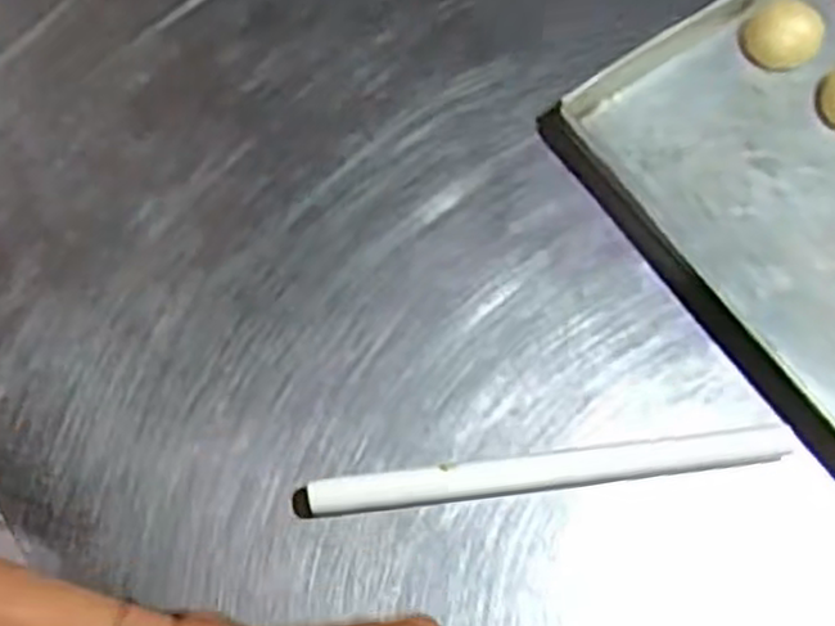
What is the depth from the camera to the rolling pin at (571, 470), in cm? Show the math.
Edges: (294, 501), (791, 443)
Actual span parallel to the image plane ≈ 31.2 cm
Span in pixels = sqrt((791 - 294)^2 + (501 - 443)^2) = 500 px
Focal length ≈ 930 px
Depth = focal length * actual span / span in pixels = 930 * 31.2 / 500 = 58.0 cm
